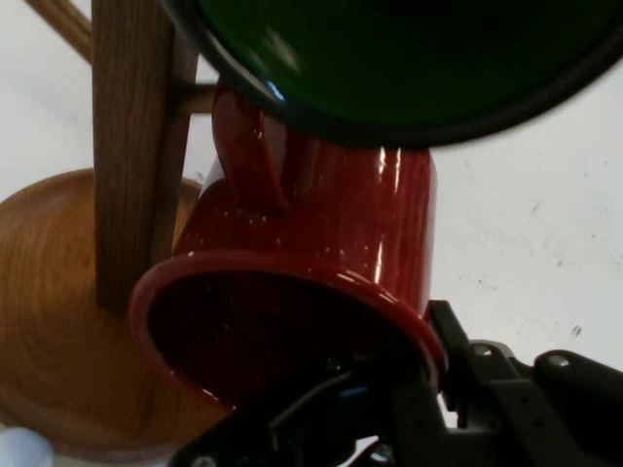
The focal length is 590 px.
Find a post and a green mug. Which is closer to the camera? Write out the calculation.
Post: pixel (131, 147), depth ≈ 17.6 cm
Green mug: pixel (409, 59), depth ≈ 11.3 cm
Depths: 11.3 < 17.6
Answer: green mug
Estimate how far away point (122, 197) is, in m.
0.194
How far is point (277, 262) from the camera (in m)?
0.133
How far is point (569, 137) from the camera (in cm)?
47.1
